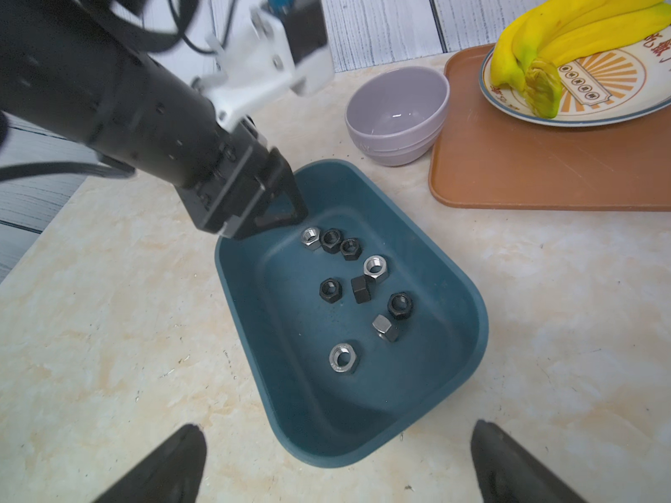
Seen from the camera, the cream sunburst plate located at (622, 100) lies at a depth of 0.282 m.
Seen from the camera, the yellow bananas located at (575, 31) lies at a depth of 0.302 m.
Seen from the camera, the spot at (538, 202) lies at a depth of 0.266 m.
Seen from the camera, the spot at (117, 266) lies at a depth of 0.424 m.
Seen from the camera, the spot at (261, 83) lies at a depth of 0.185 m.
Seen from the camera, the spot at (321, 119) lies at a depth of 0.464 m.
